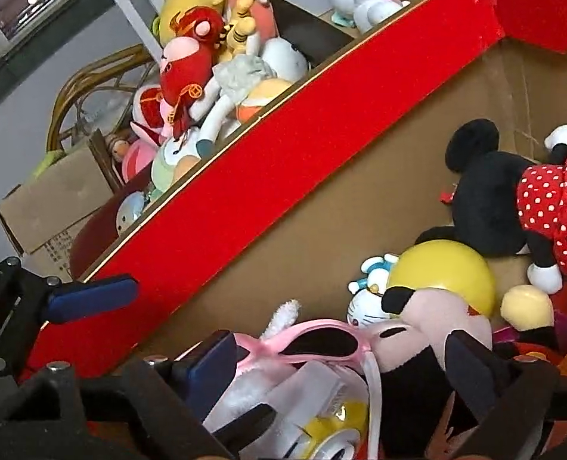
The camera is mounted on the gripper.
sensor-to-pixel (220, 111) distance: 80 centimetres.
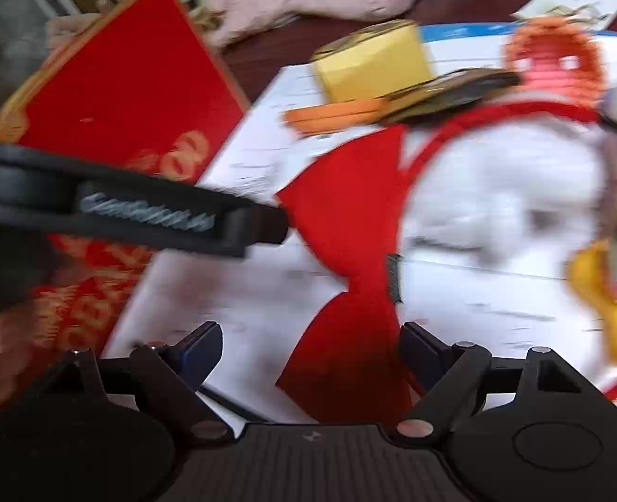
sensor-to-pixel (461, 482) distance: 4 centimetres.
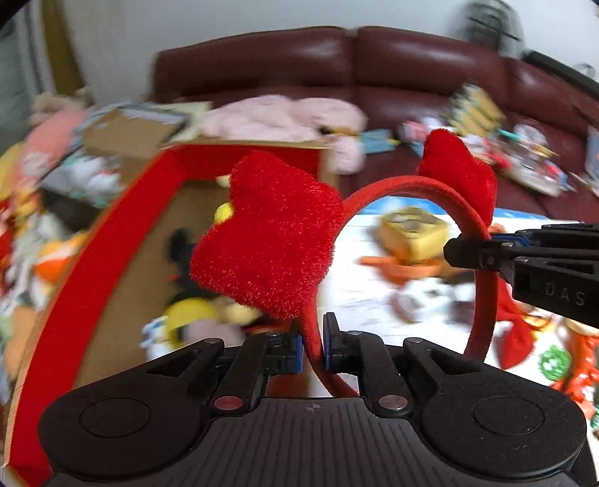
sensor-to-pixel (365, 107) distance: 99 centimetres.
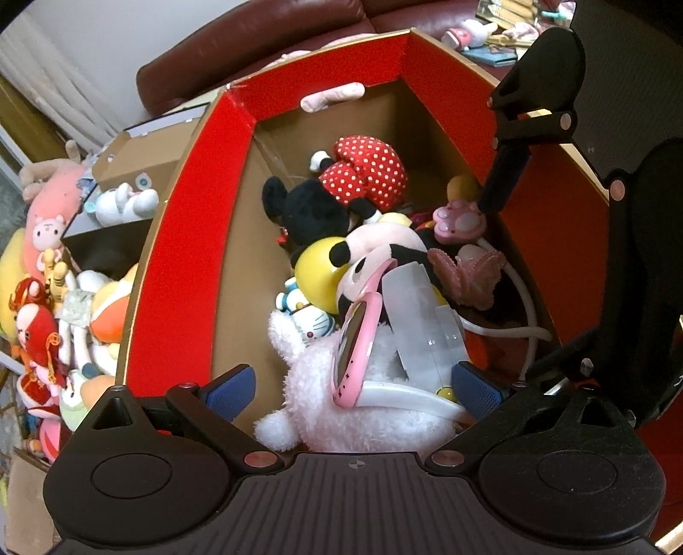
sensor-to-pixel (138, 367) distance: 15 centimetres.
